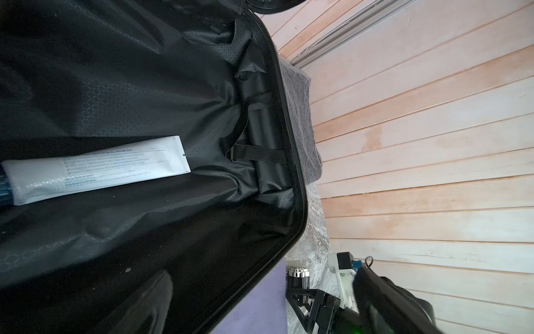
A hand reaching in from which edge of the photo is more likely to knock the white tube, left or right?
Left
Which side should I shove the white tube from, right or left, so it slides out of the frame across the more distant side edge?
Left
